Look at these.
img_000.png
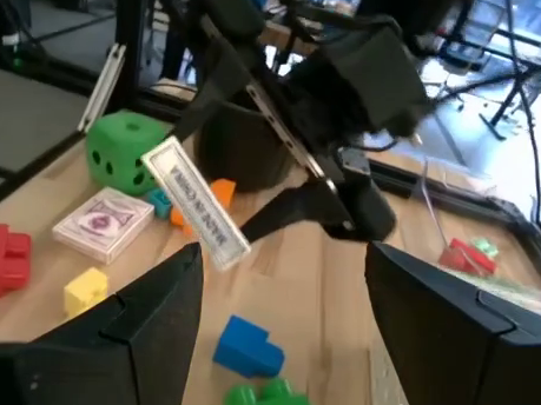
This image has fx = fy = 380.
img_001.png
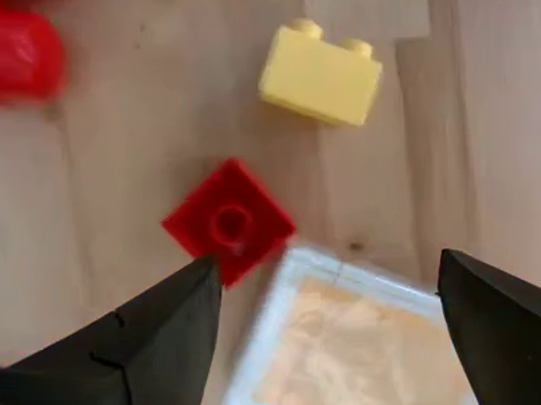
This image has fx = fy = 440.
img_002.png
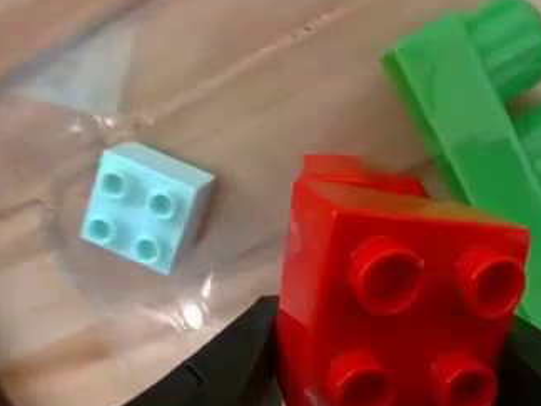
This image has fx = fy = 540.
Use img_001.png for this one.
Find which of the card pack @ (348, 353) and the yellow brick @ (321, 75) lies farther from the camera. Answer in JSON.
{"answer": "card pack"}

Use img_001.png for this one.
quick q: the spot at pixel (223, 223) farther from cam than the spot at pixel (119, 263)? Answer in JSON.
{"answer": false}

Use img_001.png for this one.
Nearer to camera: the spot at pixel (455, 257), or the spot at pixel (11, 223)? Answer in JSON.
{"answer": "spot at pixel (455, 257)"}

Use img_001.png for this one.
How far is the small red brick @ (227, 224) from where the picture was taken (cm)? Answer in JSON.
{"answer_cm": 14.4}

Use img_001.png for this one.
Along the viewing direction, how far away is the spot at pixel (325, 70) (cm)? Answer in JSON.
{"answer_cm": 12.6}

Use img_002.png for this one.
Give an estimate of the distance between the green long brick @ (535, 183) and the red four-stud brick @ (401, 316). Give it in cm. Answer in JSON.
{"answer_cm": 8.3}

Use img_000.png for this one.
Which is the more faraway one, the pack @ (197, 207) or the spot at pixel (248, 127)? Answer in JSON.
{"answer": "spot at pixel (248, 127)"}

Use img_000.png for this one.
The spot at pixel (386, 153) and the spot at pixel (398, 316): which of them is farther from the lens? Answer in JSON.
{"answer": "spot at pixel (386, 153)"}

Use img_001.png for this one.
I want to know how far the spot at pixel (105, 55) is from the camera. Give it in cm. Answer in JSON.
{"answer_cm": 15.6}

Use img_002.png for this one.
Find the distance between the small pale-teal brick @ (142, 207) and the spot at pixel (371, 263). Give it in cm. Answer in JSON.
{"answer_cm": 12.2}

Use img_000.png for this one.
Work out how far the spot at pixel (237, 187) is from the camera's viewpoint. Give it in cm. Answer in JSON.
{"answer_cm": 54.9}

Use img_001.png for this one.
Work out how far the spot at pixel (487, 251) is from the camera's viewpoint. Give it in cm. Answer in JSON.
{"answer_cm": 16.8}

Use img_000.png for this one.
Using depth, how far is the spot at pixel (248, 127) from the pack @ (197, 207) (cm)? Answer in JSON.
{"answer_cm": 31.5}

